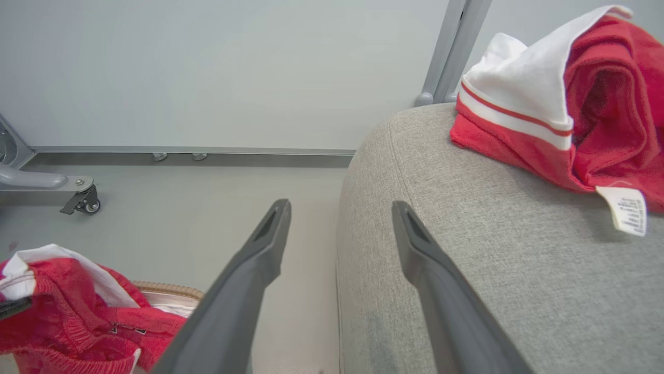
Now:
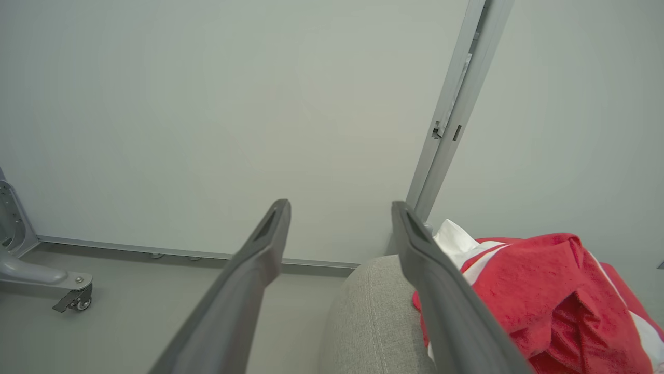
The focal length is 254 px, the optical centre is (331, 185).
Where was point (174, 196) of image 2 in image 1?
[154, 80]
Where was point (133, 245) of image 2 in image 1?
[129, 146]
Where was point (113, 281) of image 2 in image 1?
[120, 184]
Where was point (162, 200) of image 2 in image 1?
[143, 87]
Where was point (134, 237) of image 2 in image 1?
[127, 137]
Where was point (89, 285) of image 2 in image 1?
[92, 187]
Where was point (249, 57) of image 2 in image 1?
out of view
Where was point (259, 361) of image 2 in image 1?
hidden
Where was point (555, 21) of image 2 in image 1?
out of view
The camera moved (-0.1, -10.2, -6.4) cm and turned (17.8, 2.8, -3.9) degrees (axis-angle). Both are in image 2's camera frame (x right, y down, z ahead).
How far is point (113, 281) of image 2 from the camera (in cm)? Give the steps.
In image 1: (120, 184)
Lens distortion: too large to triangulate
Depth by eye: about 64.3 cm
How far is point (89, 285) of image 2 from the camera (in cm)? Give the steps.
In image 1: (92, 187)
Lens distortion: too large to triangulate
Depth by eye: about 55.3 cm
